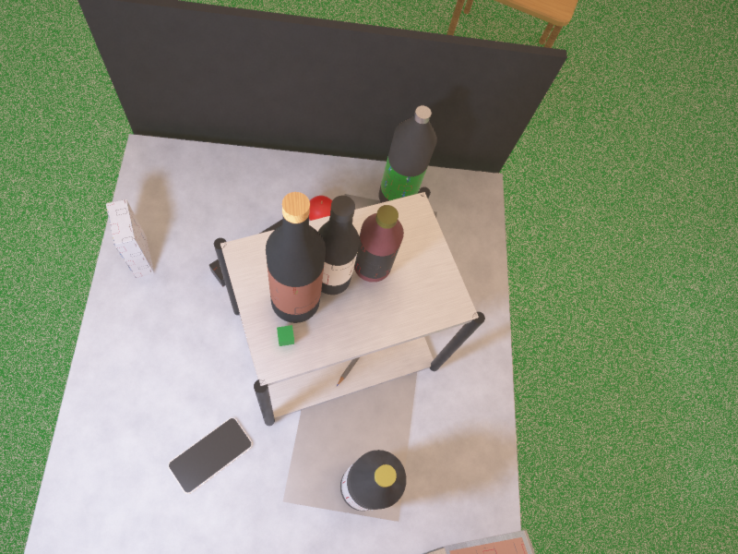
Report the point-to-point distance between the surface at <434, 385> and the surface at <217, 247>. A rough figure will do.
Looks like 552 mm.
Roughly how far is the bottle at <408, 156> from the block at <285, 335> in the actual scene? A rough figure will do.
It comes to 488 mm.
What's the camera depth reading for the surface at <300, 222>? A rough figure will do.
638 mm, roughly.
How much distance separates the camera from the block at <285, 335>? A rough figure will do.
I'd say 857 mm.
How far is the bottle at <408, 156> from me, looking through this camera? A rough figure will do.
I'd estimate 1158 mm.
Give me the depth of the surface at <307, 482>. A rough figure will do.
About 1112 mm.
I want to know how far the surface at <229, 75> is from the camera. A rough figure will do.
About 1221 mm from the camera.
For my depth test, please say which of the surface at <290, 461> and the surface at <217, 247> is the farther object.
The surface at <290, 461> is the farther one.
